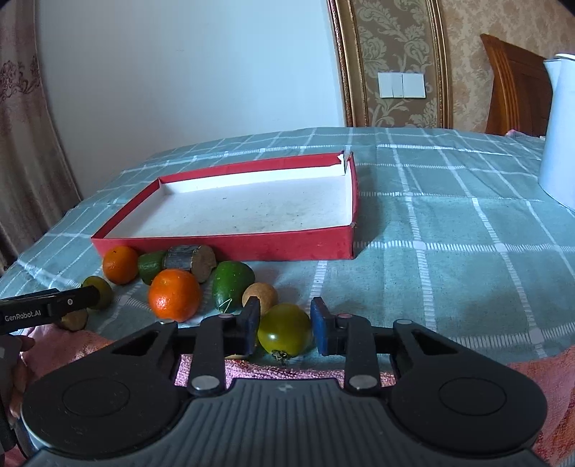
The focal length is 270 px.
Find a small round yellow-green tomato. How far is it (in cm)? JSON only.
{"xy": [285, 328], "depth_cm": 13.6}
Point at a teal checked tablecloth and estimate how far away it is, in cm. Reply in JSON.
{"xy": [449, 230], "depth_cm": 23.8}
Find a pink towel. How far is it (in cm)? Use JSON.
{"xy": [287, 369], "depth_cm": 14.4}
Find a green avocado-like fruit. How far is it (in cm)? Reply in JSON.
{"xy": [231, 285], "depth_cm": 19.5}
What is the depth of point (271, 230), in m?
0.288
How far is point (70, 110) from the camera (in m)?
0.808
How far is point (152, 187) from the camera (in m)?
0.407
